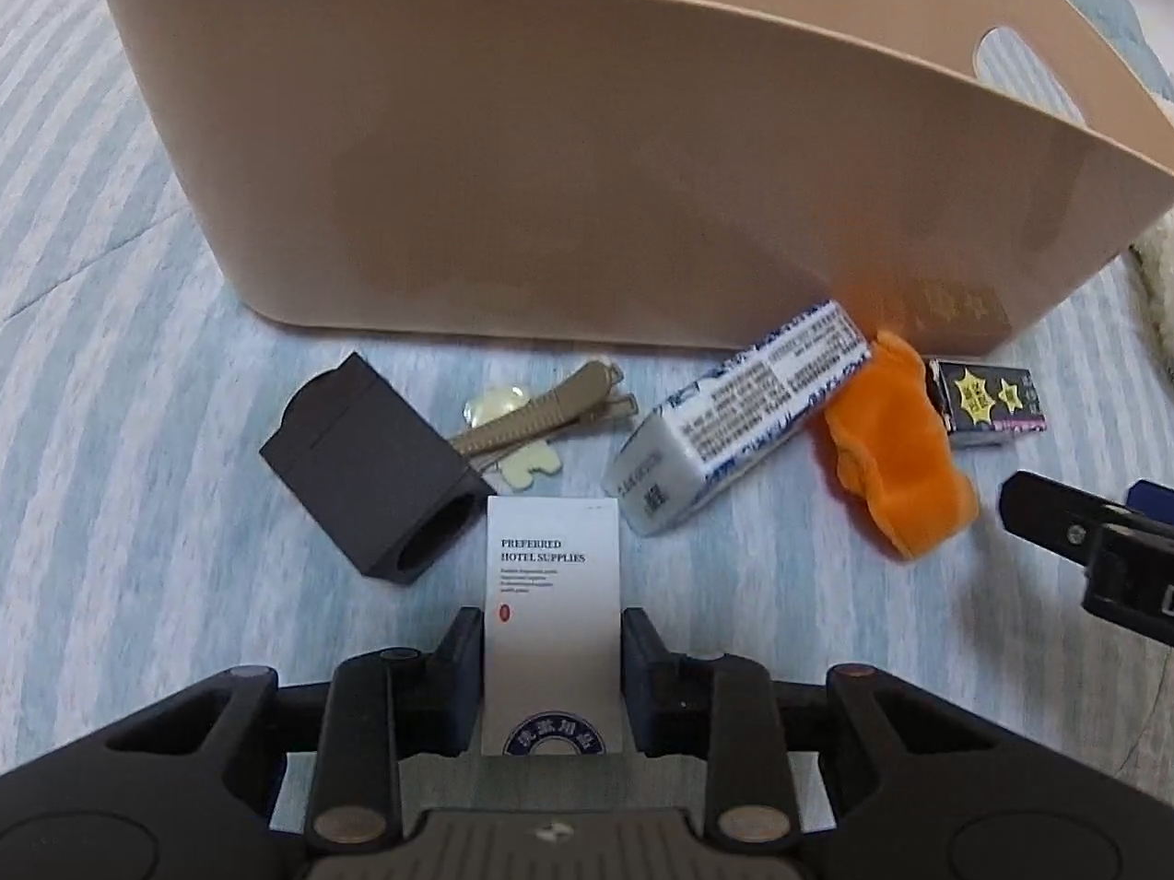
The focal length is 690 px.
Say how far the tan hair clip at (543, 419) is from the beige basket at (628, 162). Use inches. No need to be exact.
3 inches
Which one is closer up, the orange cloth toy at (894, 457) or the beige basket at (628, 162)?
The beige basket
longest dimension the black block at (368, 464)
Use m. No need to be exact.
0.05 meters
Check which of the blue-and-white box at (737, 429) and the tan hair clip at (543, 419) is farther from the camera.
The tan hair clip
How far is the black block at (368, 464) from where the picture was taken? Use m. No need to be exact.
0.14 meters
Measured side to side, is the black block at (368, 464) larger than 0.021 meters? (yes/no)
Yes
